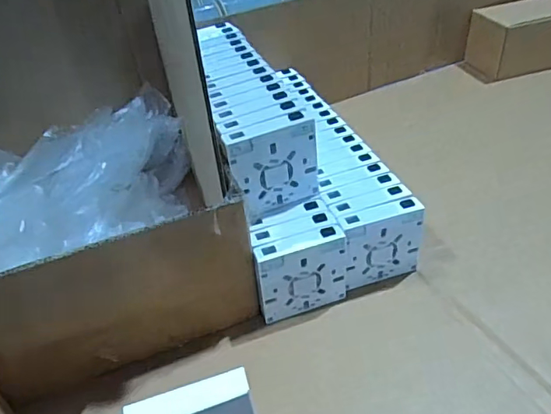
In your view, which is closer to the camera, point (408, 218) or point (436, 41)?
point (408, 218)

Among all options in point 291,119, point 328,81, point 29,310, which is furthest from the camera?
point 328,81

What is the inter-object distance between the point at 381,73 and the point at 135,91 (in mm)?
422

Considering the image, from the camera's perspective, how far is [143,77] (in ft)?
2.02

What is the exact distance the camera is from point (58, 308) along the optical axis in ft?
1.32

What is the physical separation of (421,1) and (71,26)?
546 mm

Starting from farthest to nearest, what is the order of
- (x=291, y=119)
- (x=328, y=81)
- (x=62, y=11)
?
(x=328, y=81), (x=62, y=11), (x=291, y=119)

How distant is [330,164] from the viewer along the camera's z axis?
545 millimetres

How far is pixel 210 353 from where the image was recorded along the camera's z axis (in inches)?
18.32

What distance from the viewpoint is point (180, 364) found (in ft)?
1.50

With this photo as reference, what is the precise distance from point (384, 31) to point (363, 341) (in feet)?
1.76

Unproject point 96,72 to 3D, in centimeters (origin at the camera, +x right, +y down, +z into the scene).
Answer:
(-21.3, -15.9, 58.7)

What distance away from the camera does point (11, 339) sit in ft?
1.31

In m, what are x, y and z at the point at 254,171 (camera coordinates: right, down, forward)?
(-0.020, -0.033, 0.458)

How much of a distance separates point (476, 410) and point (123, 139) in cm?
42.8

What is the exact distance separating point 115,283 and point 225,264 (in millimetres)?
93

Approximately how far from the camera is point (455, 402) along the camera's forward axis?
42.0cm

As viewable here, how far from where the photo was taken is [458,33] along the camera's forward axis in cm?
86.6

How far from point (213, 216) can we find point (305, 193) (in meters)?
0.13

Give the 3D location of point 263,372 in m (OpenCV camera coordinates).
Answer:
(-0.011, 0.148, 0.444)

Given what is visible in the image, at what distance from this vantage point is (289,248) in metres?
0.45

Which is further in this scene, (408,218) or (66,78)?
(66,78)

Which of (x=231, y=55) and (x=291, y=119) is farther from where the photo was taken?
(x=231, y=55)
